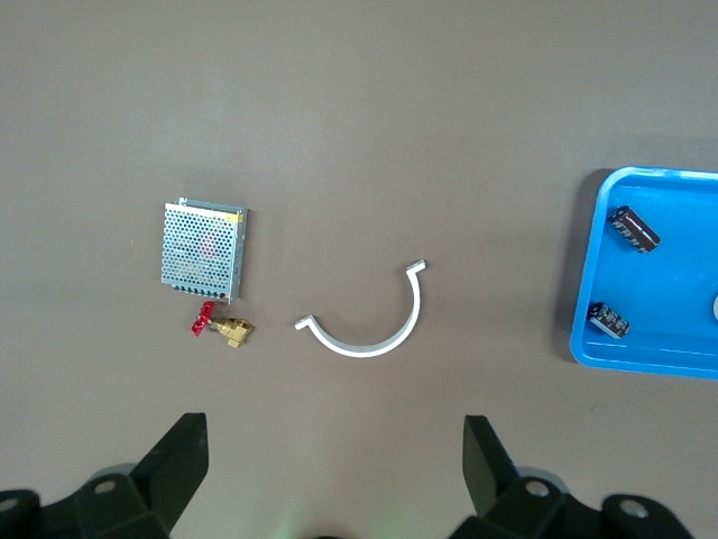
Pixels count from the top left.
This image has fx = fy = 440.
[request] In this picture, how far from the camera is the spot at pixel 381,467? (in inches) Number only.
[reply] 26.3
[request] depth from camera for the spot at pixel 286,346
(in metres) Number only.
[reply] 0.638
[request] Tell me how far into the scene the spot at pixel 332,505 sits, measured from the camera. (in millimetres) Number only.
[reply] 690
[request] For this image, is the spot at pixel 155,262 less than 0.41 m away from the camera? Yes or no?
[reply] no
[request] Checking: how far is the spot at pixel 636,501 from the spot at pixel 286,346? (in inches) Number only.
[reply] 22.5
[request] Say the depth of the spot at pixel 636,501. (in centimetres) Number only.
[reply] 9.6
